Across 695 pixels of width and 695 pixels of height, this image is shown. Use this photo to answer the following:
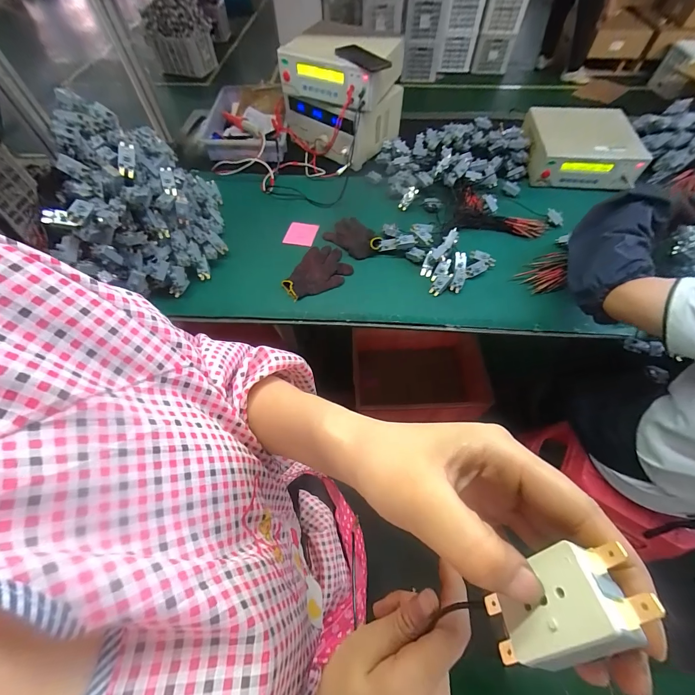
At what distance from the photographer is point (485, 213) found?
0.956 metres

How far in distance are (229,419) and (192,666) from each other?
0.137 metres

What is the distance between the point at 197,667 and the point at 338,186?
115.5cm

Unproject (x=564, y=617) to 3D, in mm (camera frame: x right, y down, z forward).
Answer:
(73, 91, 108)

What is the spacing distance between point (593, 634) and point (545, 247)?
3.287 ft

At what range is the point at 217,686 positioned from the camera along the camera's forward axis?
5.88 inches

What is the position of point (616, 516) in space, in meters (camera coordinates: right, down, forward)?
(0.680, 0.426, 0.808)

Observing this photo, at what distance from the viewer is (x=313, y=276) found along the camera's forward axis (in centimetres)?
83.1

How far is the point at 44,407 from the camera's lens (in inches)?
5.77

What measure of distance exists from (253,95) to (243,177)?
479 mm

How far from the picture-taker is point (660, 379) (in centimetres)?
69.7

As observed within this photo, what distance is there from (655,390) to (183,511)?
0.930m

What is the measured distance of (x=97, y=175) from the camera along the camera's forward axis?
61.4 centimetres

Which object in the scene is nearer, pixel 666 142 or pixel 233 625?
pixel 233 625

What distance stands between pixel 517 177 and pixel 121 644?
1317mm

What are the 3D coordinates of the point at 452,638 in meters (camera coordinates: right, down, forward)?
(0.057, 0.159, 0.174)

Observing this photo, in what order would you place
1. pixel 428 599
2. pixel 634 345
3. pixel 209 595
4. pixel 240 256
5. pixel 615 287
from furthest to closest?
pixel 240 256
pixel 634 345
pixel 615 287
pixel 428 599
pixel 209 595

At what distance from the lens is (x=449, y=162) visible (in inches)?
38.90

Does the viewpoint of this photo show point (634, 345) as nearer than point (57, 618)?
No

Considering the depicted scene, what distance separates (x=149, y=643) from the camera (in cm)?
15.1

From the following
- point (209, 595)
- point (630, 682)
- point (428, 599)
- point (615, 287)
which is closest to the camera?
point (630, 682)

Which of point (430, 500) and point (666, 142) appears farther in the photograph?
point (666, 142)

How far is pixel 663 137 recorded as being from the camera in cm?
104.3
